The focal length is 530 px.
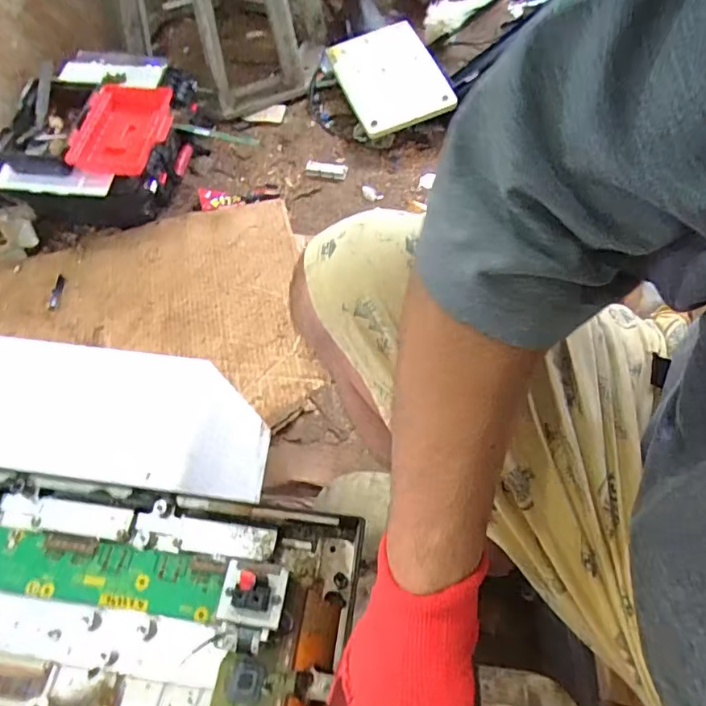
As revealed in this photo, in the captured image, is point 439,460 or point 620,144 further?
point 439,460

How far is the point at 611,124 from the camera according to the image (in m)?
0.205

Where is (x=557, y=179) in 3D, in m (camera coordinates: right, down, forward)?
(0.088, -0.075, 0.220)

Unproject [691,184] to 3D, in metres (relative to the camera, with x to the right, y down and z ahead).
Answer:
(0.132, -0.066, 0.198)

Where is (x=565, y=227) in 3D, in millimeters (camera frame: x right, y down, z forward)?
(97, -58, 236)

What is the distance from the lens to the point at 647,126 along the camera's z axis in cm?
19.9

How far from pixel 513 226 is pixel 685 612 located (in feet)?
0.708

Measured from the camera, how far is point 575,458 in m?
0.340

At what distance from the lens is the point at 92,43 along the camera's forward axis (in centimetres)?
112.7

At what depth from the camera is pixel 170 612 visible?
393 millimetres

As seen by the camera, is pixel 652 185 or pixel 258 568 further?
pixel 258 568

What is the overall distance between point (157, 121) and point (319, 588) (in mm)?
858

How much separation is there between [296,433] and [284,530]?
13.86 inches

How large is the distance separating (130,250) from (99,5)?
1.996 feet

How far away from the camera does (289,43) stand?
110.2 centimetres

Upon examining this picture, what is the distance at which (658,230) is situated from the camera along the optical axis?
0.231 m

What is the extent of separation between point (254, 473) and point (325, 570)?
32.6 centimetres

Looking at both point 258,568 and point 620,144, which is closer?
point 620,144

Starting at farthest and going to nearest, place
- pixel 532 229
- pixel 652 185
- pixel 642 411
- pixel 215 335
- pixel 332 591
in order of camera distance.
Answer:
1. pixel 215 335
2. pixel 332 591
3. pixel 642 411
4. pixel 532 229
5. pixel 652 185

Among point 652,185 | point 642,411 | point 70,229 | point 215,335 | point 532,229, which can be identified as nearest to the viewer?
point 652,185

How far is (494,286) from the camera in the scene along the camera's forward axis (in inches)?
9.56

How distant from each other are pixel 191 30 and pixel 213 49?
0.238 m

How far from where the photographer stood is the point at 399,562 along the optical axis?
264 mm
